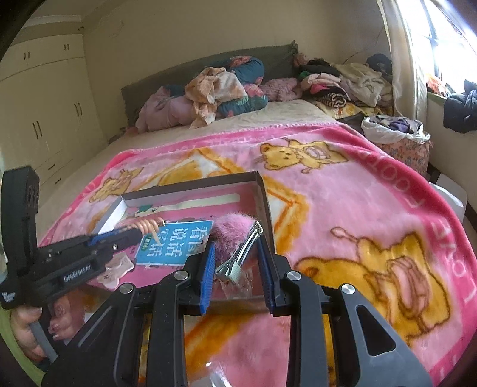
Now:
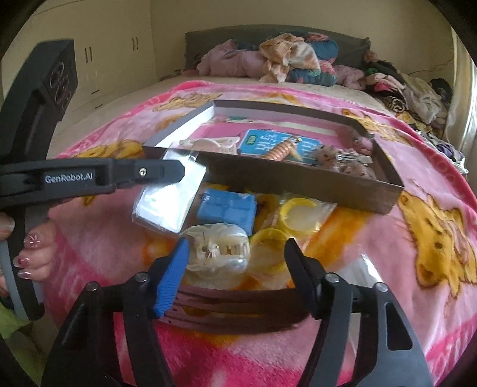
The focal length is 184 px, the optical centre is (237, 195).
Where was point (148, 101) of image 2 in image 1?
[86, 189]
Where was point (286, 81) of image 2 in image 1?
[216, 119]
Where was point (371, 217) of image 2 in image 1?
[247, 321]
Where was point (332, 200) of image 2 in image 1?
hidden
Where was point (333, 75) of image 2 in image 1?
[261, 96]
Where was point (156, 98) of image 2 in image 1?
[92, 184]
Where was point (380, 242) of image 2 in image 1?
[252, 350]
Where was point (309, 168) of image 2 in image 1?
hidden
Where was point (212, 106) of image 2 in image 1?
[122, 201]
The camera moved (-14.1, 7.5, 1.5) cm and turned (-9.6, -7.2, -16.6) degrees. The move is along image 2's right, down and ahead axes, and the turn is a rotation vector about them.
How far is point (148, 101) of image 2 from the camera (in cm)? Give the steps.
Match in image 1: (86, 189)
Lens distortion: too large to triangulate
Depth by eye ≈ 55.1 cm
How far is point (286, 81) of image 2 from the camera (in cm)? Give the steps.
Match in image 1: (216, 119)
Lens distortion: too large to triangulate
Depth by eye ≈ 96.4 cm
